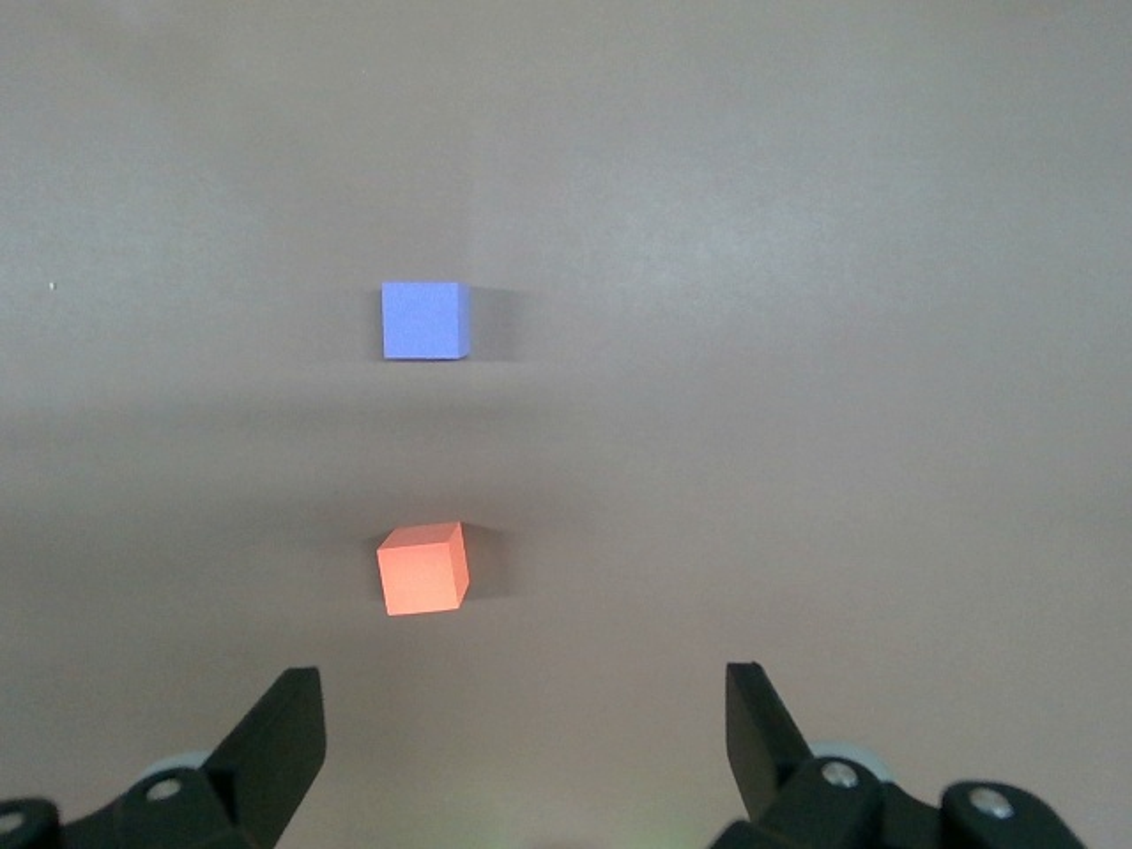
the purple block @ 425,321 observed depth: 54 centimeters
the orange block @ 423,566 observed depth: 58 centimeters
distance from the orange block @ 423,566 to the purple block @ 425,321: 21 centimeters
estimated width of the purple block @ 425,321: 7 centimeters
